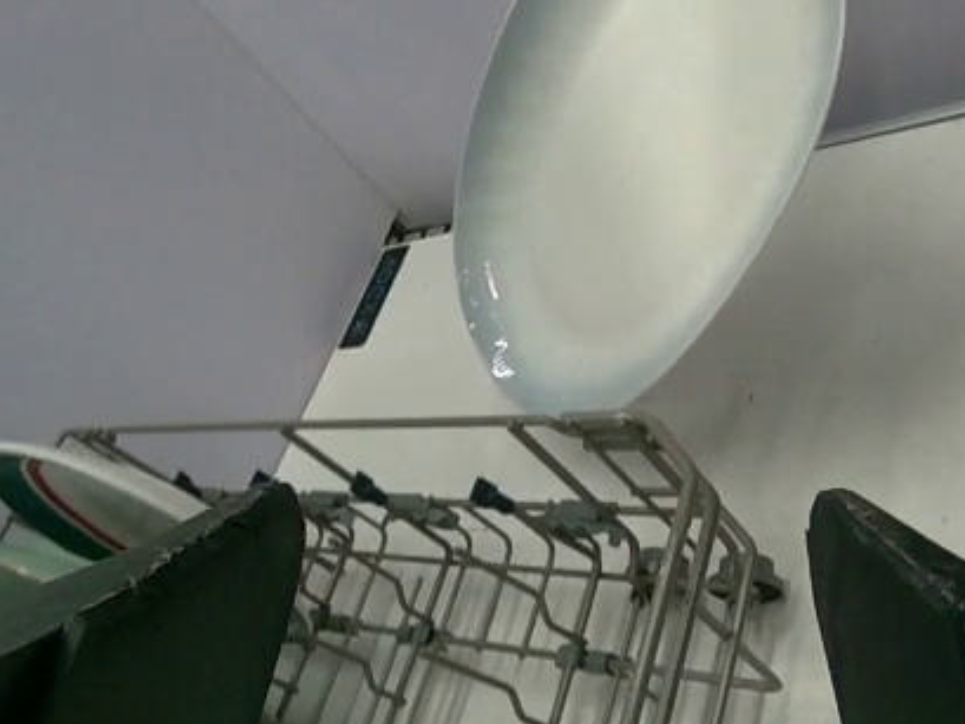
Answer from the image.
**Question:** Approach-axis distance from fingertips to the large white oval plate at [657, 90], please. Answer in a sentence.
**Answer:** The along-axis distance from the fingertips to the large white oval plate at [657, 90] works out to 311 millimetres.

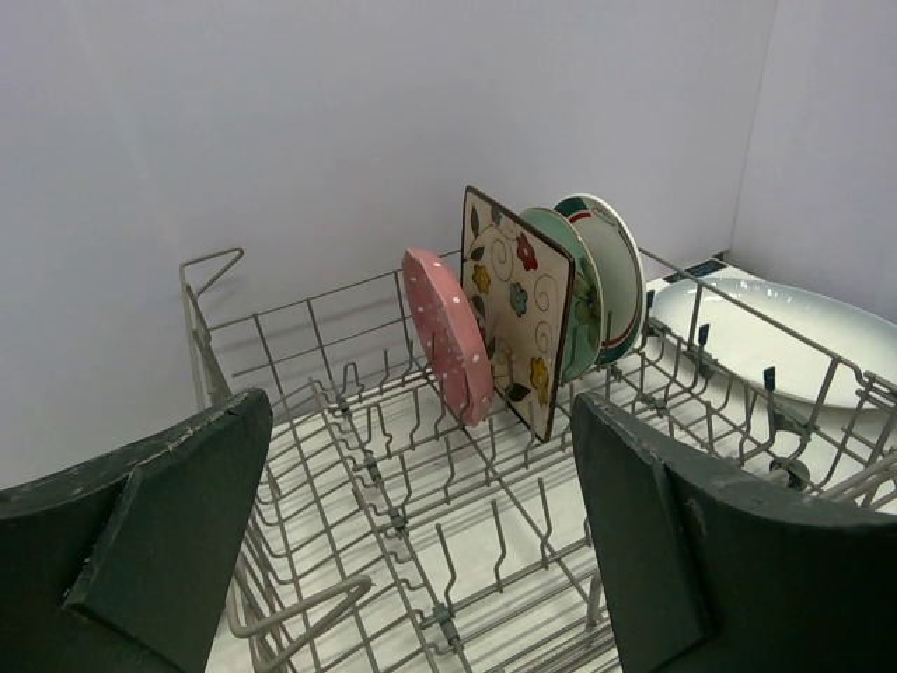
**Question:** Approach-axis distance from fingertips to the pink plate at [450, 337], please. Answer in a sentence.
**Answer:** The along-axis distance from the fingertips to the pink plate at [450, 337] works out to 239 millimetres.

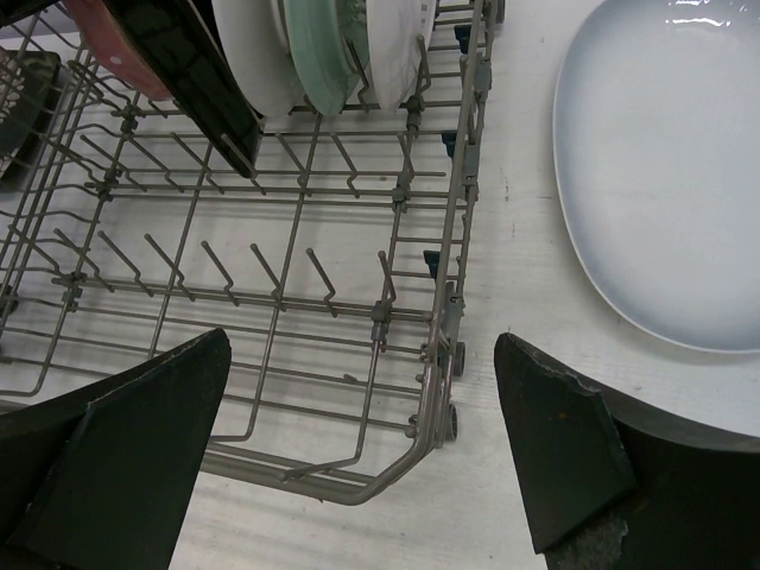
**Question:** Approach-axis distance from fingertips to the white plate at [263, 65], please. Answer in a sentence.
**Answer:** The along-axis distance from the fingertips to the white plate at [263, 65] works out to 246 millimetres.

